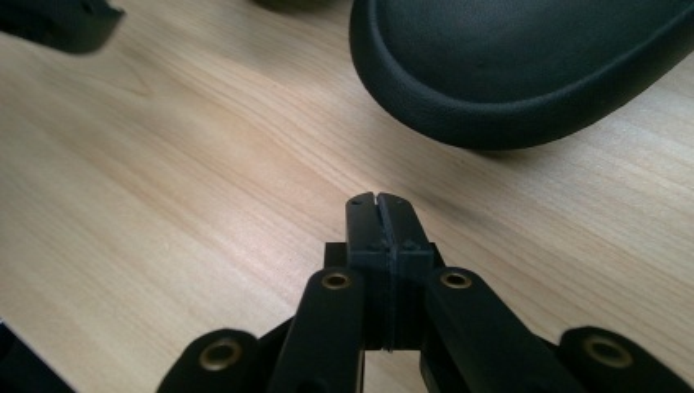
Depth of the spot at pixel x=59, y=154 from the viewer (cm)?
17.0 cm
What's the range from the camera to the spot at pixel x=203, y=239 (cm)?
14.6 cm
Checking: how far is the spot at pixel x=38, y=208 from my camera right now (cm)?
16.8 cm
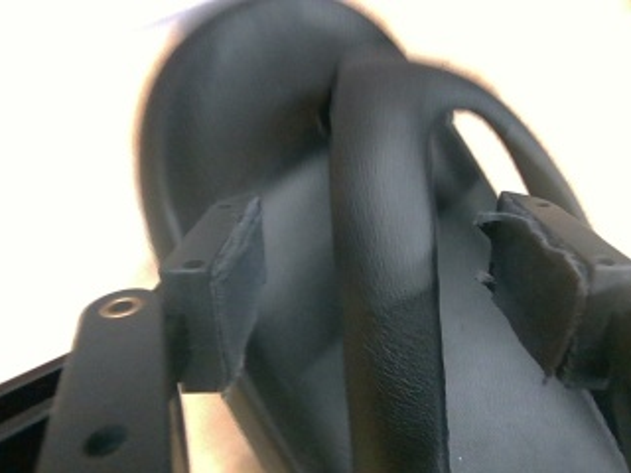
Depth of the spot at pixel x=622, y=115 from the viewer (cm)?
20.3 cm
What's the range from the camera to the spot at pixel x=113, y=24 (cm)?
15.8 cm
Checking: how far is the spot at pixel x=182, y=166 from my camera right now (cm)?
12.9 cm
